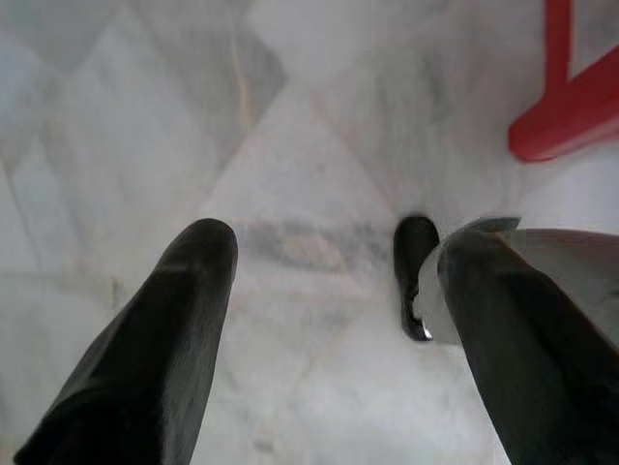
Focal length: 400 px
Camera distance of the marble floor at (289,115)?
64 centimetres
pixel (357,77) further than 100 centimetres from cam
no
Length of the straight line joining the marble floor at (289,115) and pixel (333,102)?
7 centimetres
what depth is pixel (372,91) at
62 centimetres
